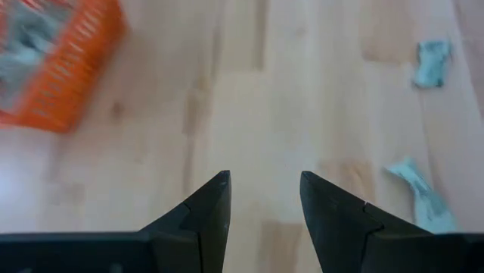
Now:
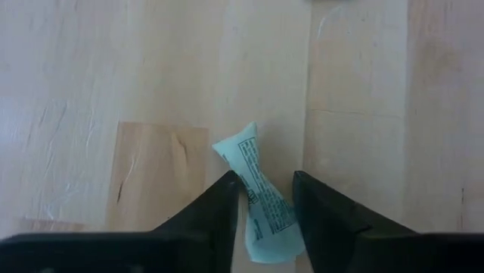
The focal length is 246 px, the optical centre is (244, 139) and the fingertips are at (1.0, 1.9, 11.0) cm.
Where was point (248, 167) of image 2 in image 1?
[418, 178]
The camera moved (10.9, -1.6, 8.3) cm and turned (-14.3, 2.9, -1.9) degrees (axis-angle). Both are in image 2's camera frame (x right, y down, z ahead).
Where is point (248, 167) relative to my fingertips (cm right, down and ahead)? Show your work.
Same point in image 1: (418, 178)
Lens distortion: small
Without the rotation = (418, 178) rotated by (14.3, -2.9, 1.9) degrees = (398, 121)
Parallax in x = 398 - 248 = 150 px
Pixels from centre = 398 - 244 = 154 px
Depth = (focal length * move right - pixels from centre * move ahead) / parallax = (246 * 10.9 - 154 * 8.3) / 150 = (2681.4 - 1278.2) / 150 = 1403.2 / 150 = 9.4 cm
Right of the camera = (x - centre x) * depth / focal length = (248 - 244) * 9.4 / 246 = 0.2 cm
Down from the camera = (y - centre y) * depth / focal length = (167 - 139) * 9.4 / 246 = 1.1 cm
From the fingertips = (right, down, depth) - fingertips = (0.2, 1.1, 9.4) - (1.0, 1.9, 11.0) = (-0.8, -0.8, -1.6) cm
Would the fingertips close on that exact spot? maybe
